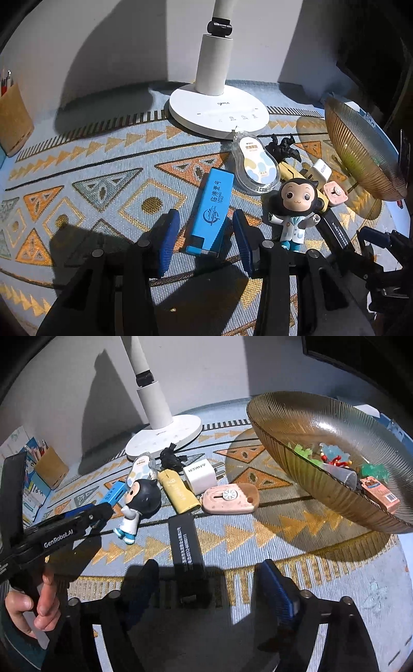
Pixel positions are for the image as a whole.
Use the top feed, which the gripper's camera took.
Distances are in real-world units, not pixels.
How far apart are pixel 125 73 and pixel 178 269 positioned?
306mm

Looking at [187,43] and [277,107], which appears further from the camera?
[277,107]

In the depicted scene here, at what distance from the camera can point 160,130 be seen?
191mm

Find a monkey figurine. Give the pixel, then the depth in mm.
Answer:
[297, 206], 112 mm

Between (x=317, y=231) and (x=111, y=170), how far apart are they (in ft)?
0.752

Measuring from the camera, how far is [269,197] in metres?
0.150

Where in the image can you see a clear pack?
(258, 165)

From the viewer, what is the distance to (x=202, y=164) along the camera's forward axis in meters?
0.167

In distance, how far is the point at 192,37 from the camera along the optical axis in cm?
20.5

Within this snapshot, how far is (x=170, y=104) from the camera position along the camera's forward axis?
20.3 cm

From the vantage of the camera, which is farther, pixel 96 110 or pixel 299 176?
pixel 96 110

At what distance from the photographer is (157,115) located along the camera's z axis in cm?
21.2

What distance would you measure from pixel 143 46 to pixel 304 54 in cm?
38.2

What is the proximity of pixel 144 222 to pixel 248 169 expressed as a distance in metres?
0.105

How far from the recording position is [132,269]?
0.053m

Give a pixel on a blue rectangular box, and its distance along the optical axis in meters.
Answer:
(210, 212), 0.122 meters

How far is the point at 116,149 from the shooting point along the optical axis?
0.165 metres

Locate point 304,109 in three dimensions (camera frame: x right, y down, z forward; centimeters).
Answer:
(25.2, -15.9, 31.9)

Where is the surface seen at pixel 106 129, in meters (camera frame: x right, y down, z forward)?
(-0.135, -0.059, 0.184)
